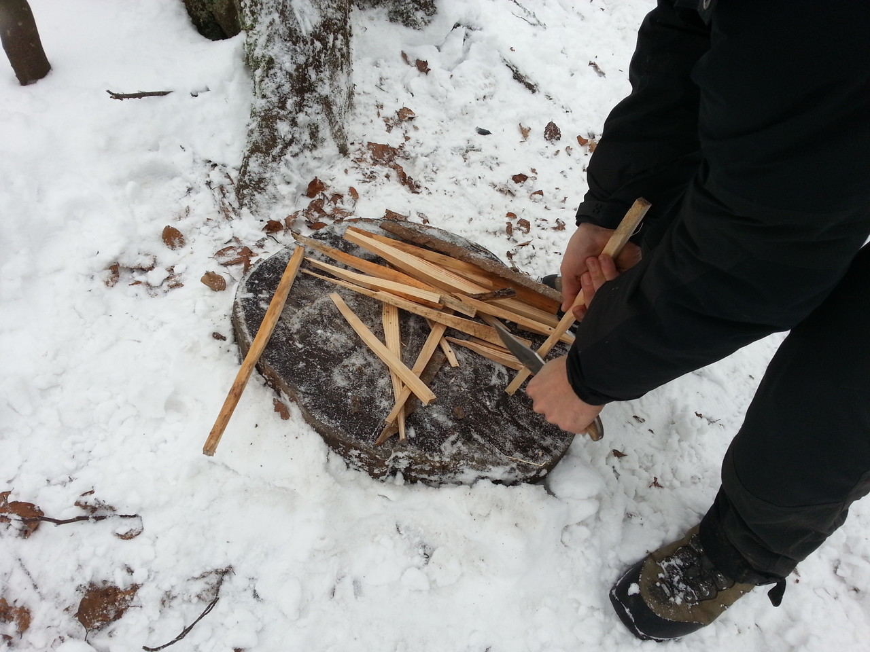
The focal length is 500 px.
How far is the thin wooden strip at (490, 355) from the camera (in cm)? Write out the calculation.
Endpoints: (447, 337), (522, 368)
Actual size ~ 33.6 cm
Apparent size = sqrt((522 - 447)**2 + (368 - 337)**2) = 81 px
Distance from the camera = focal length * actual size / apparent size = 500 * 33.6 / 81 = 207.4 cm
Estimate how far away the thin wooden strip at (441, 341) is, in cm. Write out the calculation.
Endpoints: (434, 321), (451, 366)
Actual size ~ 19.9 cm
Apparent size = sqrt((451 - 434)**2 + (366 - 321)**2) = 48 px
Distance from the camera = focal length * actual size / apparent size = 500 * 19.9 / 48 = 207.3 cm
